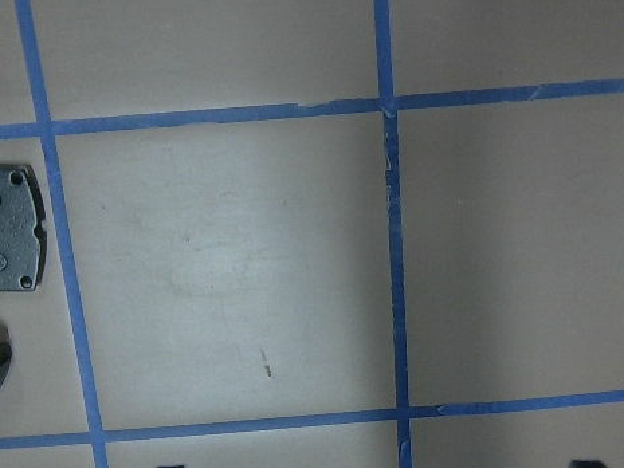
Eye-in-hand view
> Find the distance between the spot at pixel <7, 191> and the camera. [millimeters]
The spot at pixel <7, 191> sits about 439 mm away.
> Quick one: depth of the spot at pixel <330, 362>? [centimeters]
Approximately 47.6 cm.
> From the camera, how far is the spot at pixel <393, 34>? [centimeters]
I'd say 42.8 cm.
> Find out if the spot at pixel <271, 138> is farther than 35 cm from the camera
Yes.
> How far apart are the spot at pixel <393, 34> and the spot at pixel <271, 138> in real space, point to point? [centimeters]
I get 11.0 cm.
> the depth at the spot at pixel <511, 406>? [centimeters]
Estimated at 48.4 cm.
